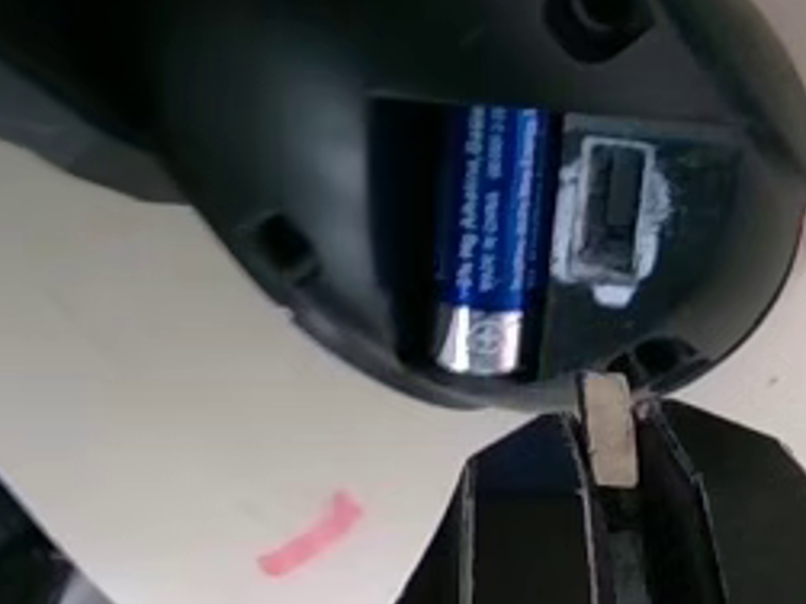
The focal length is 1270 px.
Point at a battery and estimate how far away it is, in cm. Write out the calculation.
Location: (496, 168)
Edge pixels: (437, 238), (543, 244)
Size in the image = √((543 - 437)² + (244 - 238)²) = 106 px
Real size ≈ 1.1 cm
Depth = focal length · real size / size in the image = 1270 · 1.1 / 106 = 13.2 cm
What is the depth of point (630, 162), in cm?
13.2
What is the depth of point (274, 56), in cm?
12.7
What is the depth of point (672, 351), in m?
0.147
